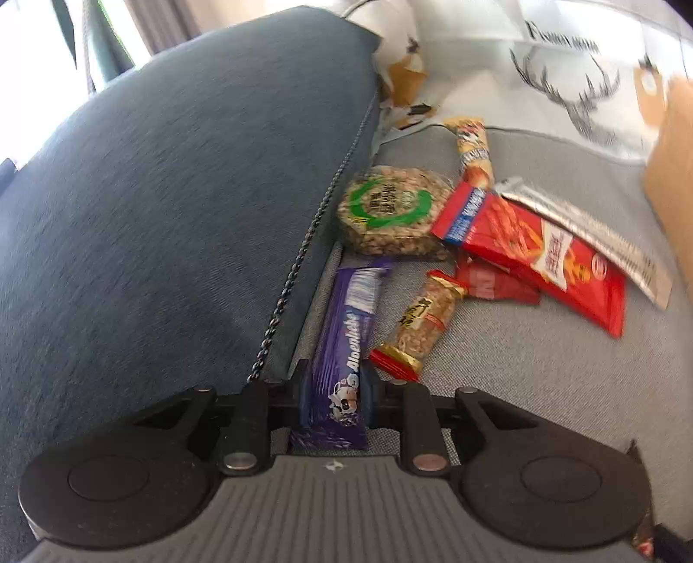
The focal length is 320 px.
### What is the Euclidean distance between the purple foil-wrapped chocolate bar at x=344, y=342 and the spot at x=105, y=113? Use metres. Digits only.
0.16

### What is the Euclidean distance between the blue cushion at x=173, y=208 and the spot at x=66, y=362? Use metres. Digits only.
0.06

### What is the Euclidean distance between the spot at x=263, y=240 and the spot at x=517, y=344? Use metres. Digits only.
0.15

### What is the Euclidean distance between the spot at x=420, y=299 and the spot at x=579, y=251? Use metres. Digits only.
0.12

